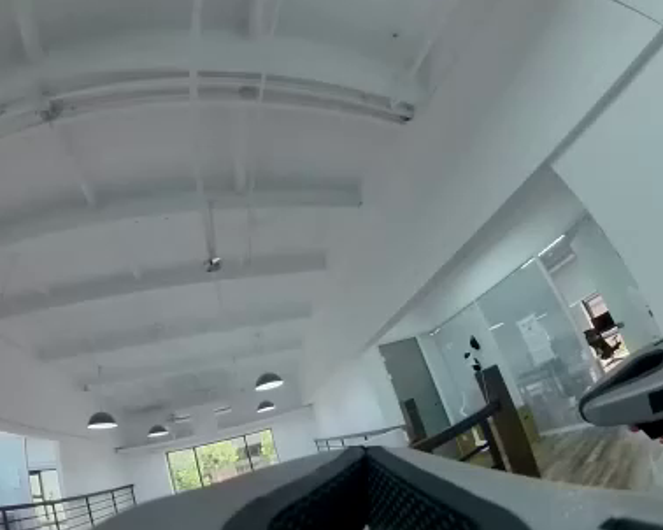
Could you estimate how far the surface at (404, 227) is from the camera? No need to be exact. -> 262cm
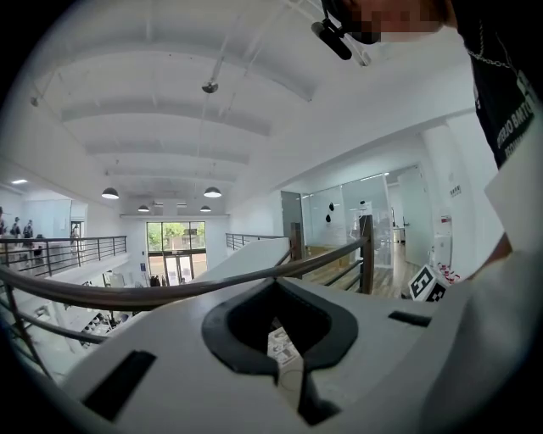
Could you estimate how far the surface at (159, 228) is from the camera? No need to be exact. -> 564cm
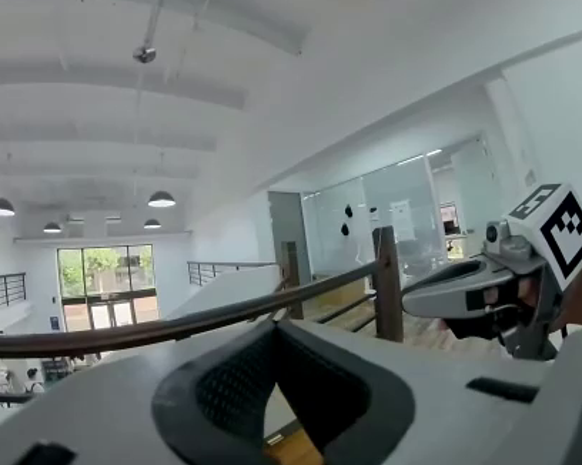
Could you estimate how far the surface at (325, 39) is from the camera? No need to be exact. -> 195cm
